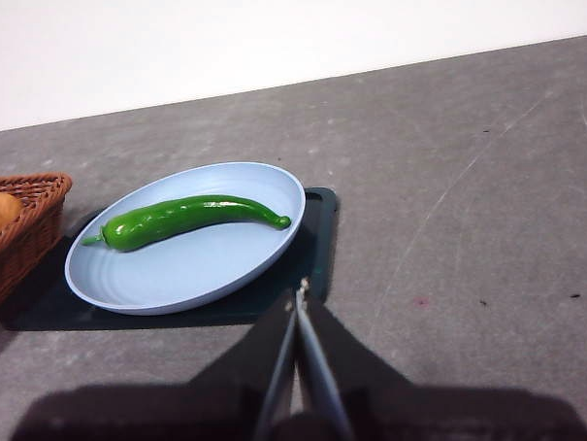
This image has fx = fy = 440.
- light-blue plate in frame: true
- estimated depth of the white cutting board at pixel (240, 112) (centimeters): not in the image
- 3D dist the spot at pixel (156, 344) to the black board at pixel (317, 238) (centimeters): 15
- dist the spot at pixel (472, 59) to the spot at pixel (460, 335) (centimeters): 54
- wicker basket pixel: (14, 232)
